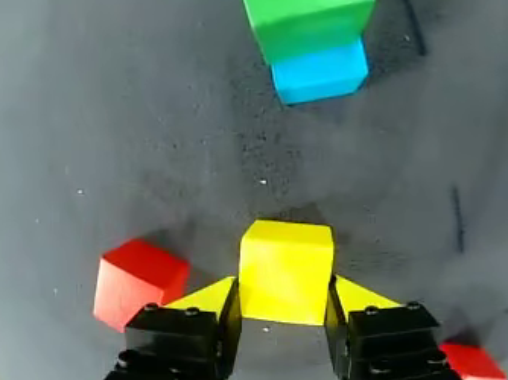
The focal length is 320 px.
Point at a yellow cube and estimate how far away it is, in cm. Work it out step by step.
Location: (286, 257)
Endpoints: (238, 268), (329, 276)
Apparent size = √((329 − 238)² + (276 − 268)²) = 91 px
Actual size ≈ 3.0 cm
Depth = focal length × actual size ÷ apparent size = 320 × 3.0 ÷ 91 = 10.5 cm
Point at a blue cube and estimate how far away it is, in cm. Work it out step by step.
Location: (333, 72)
Endpoints: (275, 87), (368, 63)
Apparent size = √((368 − 275)² + (87 − 63)²) = 96 px
Actual size ≈ 3.0 cm
Depth = focal length × actual size ÷ apparent size = 320 × 3.0 ÷ 96 = 10.0 cm
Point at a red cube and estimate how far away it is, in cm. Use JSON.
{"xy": [472, 364], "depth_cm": 10.8}
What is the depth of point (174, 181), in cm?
13.0
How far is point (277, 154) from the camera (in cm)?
12.8
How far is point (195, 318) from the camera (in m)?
0.069
